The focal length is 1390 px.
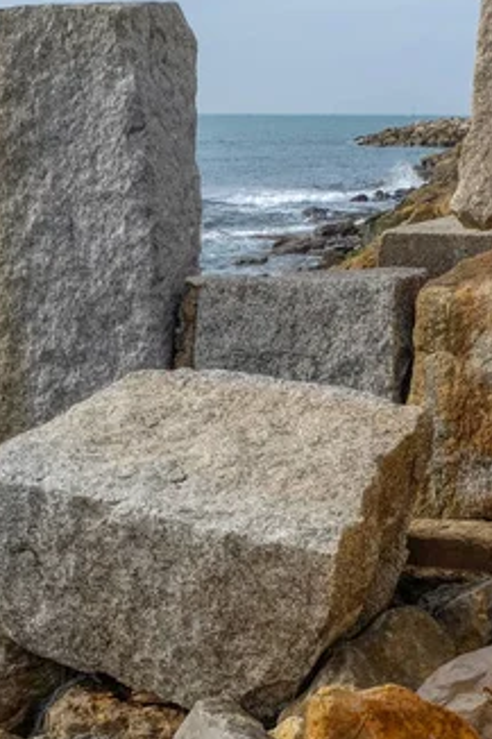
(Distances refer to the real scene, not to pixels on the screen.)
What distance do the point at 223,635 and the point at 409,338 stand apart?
4.50ft

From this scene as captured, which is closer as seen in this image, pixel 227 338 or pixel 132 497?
pixel 132 497

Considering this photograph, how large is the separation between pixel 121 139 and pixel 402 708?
7.67 feet

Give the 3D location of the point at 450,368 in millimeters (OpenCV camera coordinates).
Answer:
(566, -3, 3868)

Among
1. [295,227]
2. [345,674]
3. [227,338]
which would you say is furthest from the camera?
[295,227]

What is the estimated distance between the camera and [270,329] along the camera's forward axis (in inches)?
175

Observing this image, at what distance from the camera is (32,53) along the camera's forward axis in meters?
4.66

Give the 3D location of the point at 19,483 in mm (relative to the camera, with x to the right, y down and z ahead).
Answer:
(-573, 290, 3520)

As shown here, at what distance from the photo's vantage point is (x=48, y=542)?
11.5 ft

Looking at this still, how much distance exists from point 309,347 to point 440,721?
68.6 inches

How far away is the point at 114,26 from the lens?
4.52m

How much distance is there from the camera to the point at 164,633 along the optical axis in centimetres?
337

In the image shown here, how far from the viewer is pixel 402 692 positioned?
287cm

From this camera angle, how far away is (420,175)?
4480 cm

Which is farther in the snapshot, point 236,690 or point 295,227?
point 295,227

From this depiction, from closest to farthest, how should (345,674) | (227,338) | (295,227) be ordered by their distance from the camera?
(345,674), (227,338), (295,227)

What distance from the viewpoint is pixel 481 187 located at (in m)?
3.69

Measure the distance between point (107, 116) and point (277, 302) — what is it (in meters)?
0.83

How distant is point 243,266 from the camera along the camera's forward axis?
2056 centimetres

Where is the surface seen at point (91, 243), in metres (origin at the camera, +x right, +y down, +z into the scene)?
(-0.51, -0.41, 4.62)

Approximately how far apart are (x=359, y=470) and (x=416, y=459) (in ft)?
0.89

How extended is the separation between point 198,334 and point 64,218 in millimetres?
597

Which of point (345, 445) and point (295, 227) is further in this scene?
point (295, 227)
